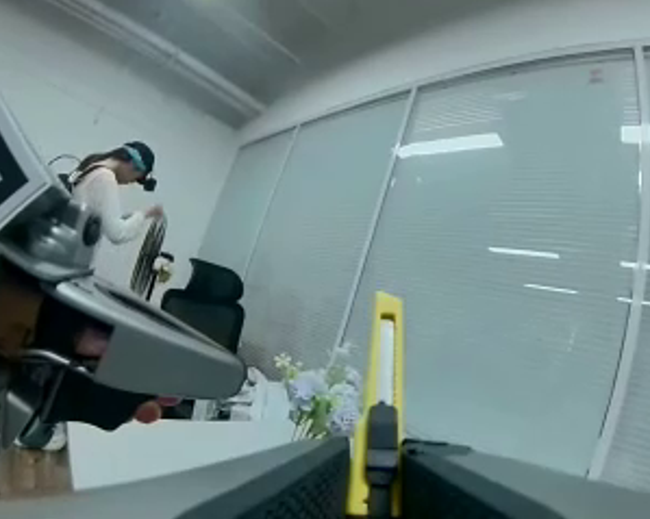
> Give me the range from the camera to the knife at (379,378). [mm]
123mm.
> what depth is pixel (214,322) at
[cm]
155.6cm.
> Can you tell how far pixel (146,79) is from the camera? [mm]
3007mm.
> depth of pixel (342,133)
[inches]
81.8in.
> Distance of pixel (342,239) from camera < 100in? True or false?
True.
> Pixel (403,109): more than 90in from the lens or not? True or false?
False.
